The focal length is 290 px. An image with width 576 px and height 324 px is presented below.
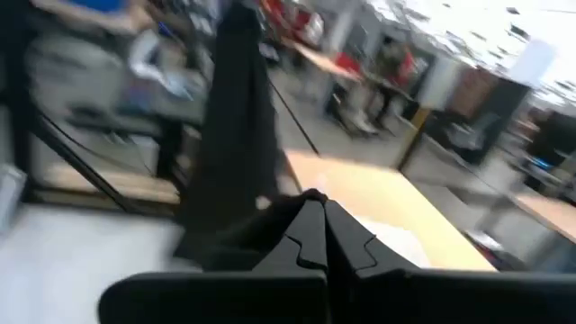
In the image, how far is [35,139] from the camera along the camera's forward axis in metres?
0.676

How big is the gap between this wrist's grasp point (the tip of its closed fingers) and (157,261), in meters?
0.716

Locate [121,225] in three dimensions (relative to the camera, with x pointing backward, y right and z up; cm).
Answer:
(-75.9, -43.6, -16.4)

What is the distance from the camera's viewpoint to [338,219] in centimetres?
8.6

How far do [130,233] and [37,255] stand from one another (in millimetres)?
184

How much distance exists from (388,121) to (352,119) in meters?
0.614

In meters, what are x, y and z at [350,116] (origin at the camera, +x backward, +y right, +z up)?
(-4.709, 1.024, 0.752)

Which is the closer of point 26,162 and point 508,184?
point 26,162

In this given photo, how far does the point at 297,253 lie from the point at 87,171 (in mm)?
824

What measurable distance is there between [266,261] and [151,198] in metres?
0.865

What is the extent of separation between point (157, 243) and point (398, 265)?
0.804 m

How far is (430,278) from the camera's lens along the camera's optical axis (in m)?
0.036

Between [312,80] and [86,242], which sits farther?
[312,80]

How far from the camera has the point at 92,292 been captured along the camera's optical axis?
587 millimetres

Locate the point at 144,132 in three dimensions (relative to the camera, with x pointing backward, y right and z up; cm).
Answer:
(-100.2, -49.4, 10.5)

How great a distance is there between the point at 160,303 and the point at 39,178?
35.64 inches

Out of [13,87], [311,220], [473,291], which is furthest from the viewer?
[13,87]

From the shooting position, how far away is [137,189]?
83.3 cm

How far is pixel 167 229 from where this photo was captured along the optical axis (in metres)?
0.810

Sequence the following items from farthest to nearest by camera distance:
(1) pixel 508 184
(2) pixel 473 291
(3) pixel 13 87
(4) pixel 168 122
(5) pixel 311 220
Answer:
1. (1) pixel 508 184
2. (4) pixel 168 122
3. (3) pixel 13 87
4. (5) pixel 311 220
5. (2) pixel 473 291

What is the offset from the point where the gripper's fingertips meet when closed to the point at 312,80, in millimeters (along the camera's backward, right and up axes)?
(-4664, 408, 1372)

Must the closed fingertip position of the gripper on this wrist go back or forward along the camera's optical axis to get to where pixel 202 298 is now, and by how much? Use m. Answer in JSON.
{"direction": "back", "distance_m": 0.075}

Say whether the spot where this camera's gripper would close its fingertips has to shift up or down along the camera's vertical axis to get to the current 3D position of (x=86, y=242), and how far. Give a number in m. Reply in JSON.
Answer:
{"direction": "down", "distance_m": 0.169}

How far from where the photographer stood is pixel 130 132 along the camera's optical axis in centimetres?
100.6

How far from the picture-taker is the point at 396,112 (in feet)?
15.465

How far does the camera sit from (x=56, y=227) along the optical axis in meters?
0.684

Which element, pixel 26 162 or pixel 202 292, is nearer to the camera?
pixel 202 292
